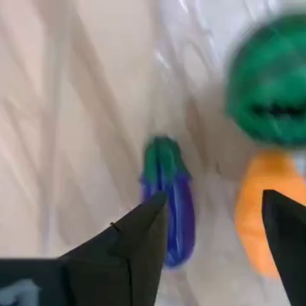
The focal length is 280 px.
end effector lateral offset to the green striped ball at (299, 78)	3 centimeters to the right
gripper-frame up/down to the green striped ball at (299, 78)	5 centimeters up
